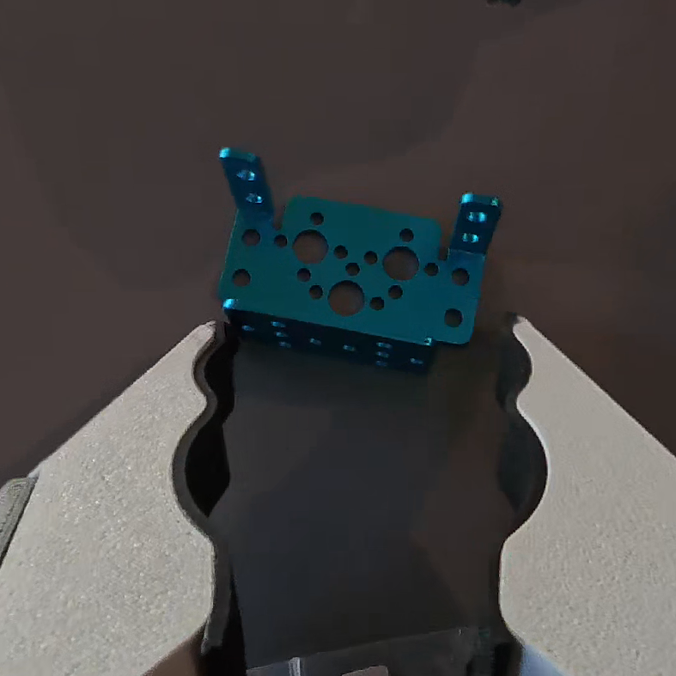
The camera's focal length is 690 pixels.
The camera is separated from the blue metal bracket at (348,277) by 14.3 centimeters.
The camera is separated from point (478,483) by 14.6 centimeters.
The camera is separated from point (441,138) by 17.0 centimeters.
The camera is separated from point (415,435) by 14.9 centimeters.
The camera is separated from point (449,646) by 13.6 centimeters.
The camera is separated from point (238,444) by 15.0 centimeters.
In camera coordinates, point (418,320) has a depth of 14.0 centimeters.
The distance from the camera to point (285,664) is 13.6 centimeters.
